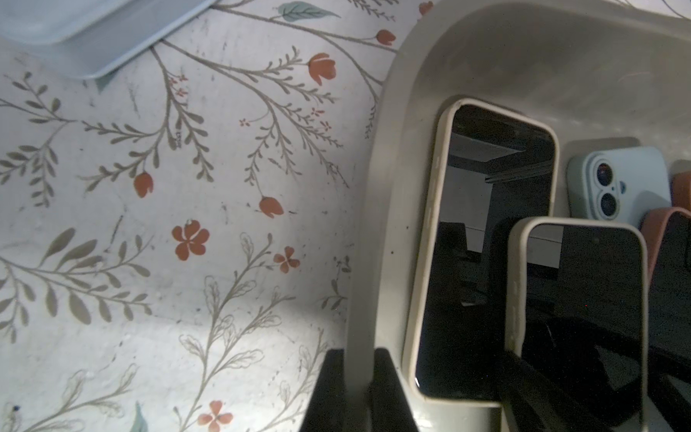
From the camera's viewpoint, the closer of the surface at <112, 43> and the surface at <380, 46> is the surface at <112, 43>.
From the camera's viewpoint, the closer of the surface at <470, 295> and the surface at <413, 425> is the surface at <413, 425>.
From where the picture was taken, the surface at <502, 381> is about 12.5 cm away.
Looking through the camera, the surface at <83, 153> is about 11.8 cm away.
